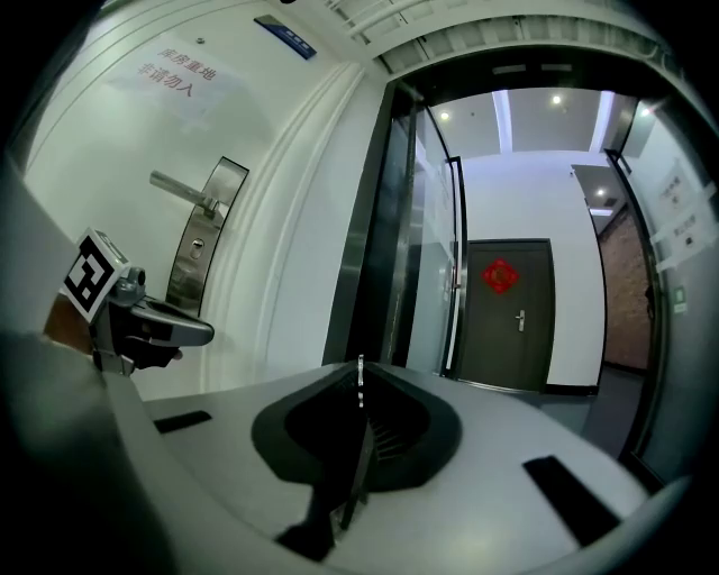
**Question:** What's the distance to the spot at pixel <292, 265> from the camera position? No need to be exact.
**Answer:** 14 inches

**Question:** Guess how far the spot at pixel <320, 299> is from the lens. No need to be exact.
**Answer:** 17 inches

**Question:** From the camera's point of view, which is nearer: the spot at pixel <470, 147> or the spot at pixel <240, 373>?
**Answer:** The spot at pixel <240, 373>

